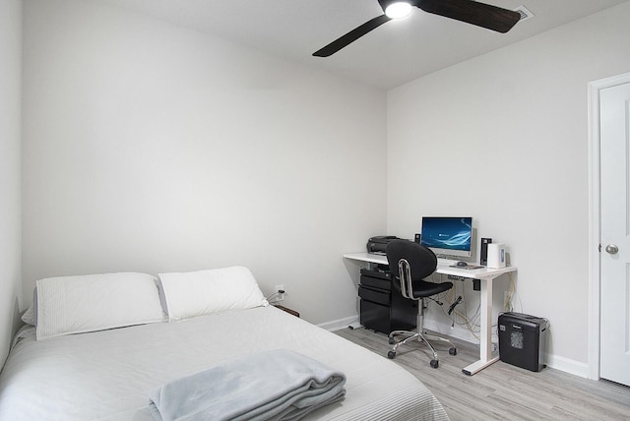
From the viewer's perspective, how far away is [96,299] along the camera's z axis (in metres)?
2.04

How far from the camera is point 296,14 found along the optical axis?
8.45 ft

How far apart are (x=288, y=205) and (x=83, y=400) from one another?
2353 millimetres

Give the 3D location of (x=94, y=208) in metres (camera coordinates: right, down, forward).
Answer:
(-1.54, -0.02, 2.37)

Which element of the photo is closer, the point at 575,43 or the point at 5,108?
the point at 5,108

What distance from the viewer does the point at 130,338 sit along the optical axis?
1.85 metres

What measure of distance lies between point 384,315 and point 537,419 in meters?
1.57

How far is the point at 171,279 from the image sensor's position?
2.38 meters

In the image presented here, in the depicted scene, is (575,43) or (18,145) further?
(575,43)

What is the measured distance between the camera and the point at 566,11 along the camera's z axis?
2.54 m

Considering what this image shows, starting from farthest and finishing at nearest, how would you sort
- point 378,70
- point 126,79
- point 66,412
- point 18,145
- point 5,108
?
point 378,70, point 126,79, point 18,145, point 5,108, point 66,412

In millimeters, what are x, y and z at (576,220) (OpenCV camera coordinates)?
(2053, 81, 2672)

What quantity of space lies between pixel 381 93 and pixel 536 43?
168 centimetres

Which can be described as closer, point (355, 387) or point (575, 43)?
point (355, 387)

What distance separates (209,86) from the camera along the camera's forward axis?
2.89 meters

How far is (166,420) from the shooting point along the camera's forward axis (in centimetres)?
101

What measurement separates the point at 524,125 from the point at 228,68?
265cm

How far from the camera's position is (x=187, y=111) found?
277cm

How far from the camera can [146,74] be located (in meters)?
2.59

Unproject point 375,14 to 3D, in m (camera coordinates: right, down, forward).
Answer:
(0.46, -1.49, 2.58)

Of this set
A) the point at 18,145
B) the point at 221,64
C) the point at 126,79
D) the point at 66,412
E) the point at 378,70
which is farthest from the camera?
the point at 378,70

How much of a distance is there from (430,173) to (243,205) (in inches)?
81.3

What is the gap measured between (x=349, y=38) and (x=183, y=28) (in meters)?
1.52
